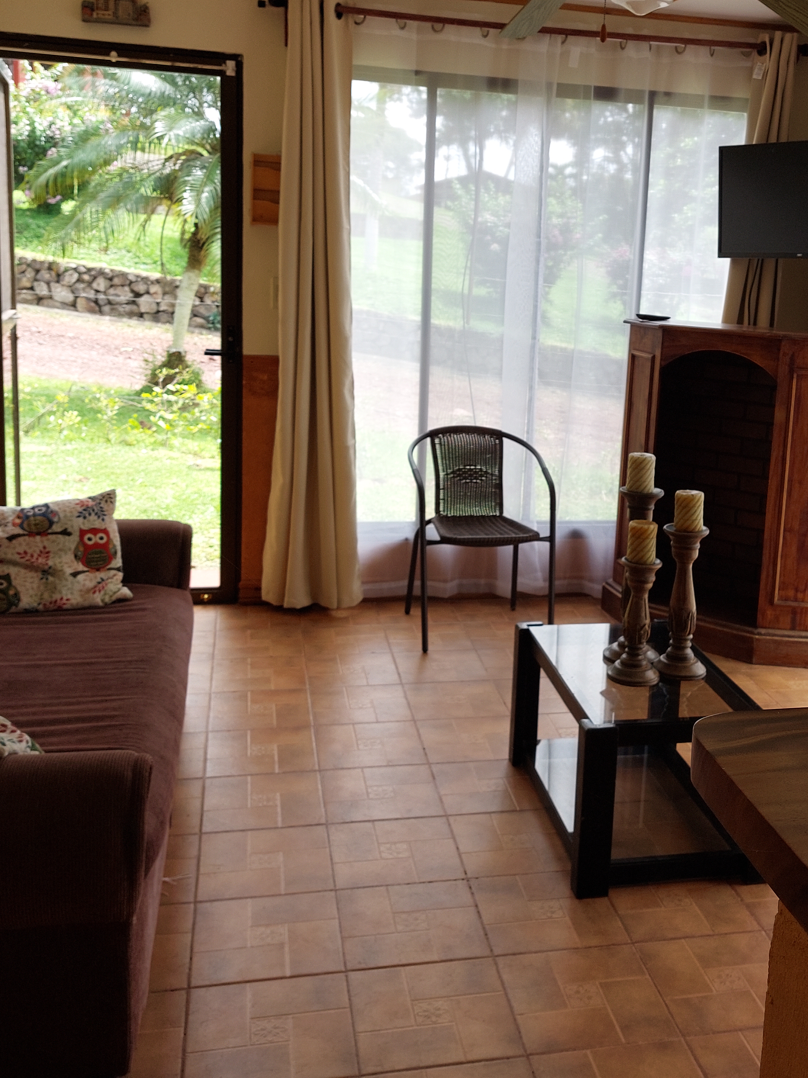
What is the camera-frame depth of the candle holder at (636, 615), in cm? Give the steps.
Edge pixels: (634, 562), (633, 686)
True size parallel to the image plane ≈ 30.4 cm
Size in pixels = √((634 - 633)² + (686 - 562)²) = 124 px
Focal length ≈ 1130 px
Distance = focal length · true size / size in pixels = 1130 · 30.4 / 124 = 277.0 cm
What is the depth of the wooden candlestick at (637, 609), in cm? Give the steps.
Edge pixels: (635, 520), (633, 686)
True size parallel to the image plane ≈ 40.7 cm
Size in pixels = √((635 - 633)² + (686 - 520)²) = 166 px
Distance = focal length · true size / size in pixels = 1130 · 40.7 / 166 = 277.1 cm
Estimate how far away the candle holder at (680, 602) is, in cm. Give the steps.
Edge pixels: (682, 530), (680, 679)
True size parallel to the image plane ≈ 37.8 cm
Size in pixels = √((682 - 680)² + (679 - 530)²) = 149 px
Distance = focal length · true size / size in pixels = 1130 · 37.8 / 149 = 286.7 cm
